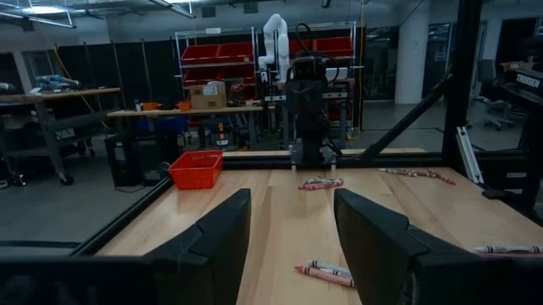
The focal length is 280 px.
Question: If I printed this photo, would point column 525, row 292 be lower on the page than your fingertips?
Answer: yes

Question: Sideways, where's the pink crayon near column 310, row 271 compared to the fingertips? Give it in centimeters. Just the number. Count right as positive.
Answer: +3.8

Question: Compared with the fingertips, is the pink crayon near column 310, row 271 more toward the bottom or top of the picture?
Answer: bottom

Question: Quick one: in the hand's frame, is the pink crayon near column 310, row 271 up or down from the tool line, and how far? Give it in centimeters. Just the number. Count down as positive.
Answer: +22.1

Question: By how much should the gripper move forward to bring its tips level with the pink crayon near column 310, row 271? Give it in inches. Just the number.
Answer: 7.8

